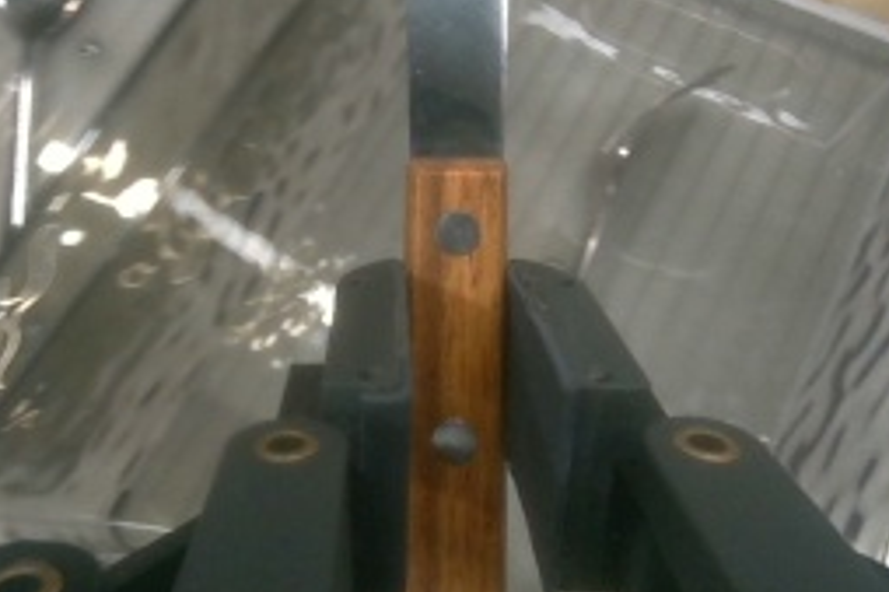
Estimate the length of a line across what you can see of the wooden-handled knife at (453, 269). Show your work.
Actual size: about 1.0 cm
Edges: (410, 269), (501, 270)
Size in pixels = sqrt((501 - 410)^2 + (270 - 269)^2) = 91 px
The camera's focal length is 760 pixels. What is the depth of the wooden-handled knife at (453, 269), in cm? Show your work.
Depth = focal length * actual size / size in pixels = 760 * 1.0 / 91 = 8.4 cm
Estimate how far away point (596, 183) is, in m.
0.237
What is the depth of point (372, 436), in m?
0.069
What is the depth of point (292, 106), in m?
0.196
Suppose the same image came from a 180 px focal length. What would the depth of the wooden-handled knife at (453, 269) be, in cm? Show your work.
Depth = focal length * actual size / size in pixels = 180 * 1.0 / 91 = 2.0 cm
